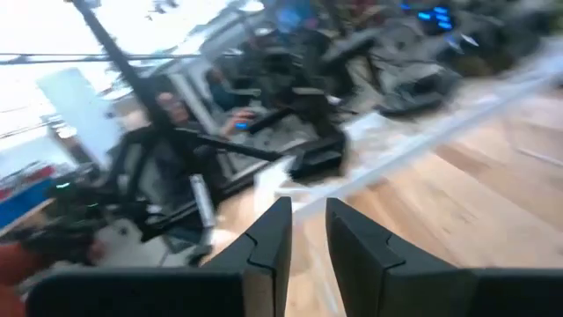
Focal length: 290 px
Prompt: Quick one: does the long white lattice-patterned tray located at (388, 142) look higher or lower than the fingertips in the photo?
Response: higher

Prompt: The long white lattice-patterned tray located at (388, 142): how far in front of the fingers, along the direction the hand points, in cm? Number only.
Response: 17.0

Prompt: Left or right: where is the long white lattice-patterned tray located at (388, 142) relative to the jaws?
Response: right

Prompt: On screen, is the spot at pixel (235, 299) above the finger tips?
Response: no

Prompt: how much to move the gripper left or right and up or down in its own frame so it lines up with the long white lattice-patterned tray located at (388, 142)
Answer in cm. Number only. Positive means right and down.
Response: 9.0, 2.6

